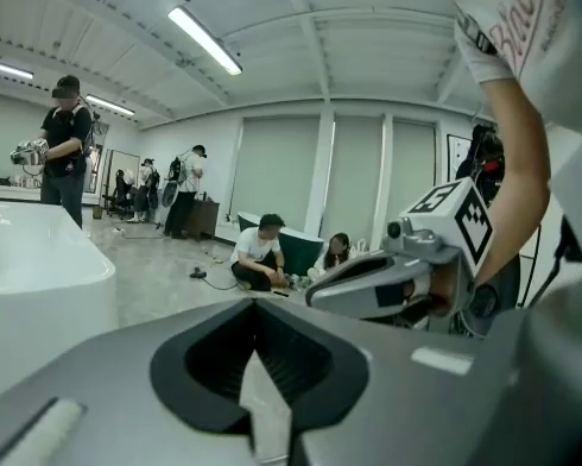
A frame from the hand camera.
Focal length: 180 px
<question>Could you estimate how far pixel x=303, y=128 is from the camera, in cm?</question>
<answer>275.2 cm</answer>
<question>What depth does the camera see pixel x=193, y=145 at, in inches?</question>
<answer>126.4 in</answer>
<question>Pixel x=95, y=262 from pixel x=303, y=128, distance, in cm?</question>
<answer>314.4 cm</answer>
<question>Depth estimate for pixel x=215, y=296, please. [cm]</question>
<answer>136.5 cm</answer>
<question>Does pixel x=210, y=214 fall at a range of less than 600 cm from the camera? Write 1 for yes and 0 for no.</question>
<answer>1</answer>
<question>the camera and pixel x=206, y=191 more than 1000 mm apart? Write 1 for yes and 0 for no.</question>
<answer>1</answer>
